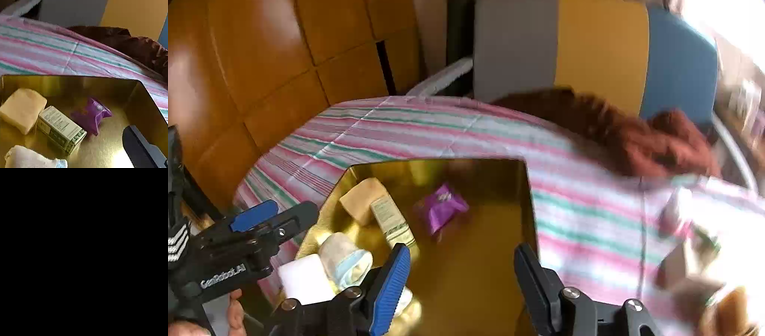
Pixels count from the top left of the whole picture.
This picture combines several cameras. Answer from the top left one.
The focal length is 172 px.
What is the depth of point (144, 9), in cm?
85.0
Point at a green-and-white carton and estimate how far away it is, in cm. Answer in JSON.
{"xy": [62, 130], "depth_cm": 23.6}
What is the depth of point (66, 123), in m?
0.25
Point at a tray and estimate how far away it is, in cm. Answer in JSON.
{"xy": [150, 103], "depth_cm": 29.1}
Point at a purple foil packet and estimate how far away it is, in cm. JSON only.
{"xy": [92, 113], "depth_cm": 27.1}
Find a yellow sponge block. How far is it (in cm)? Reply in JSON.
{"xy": [23, 110], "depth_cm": 24.7}
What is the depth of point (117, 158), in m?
0.25
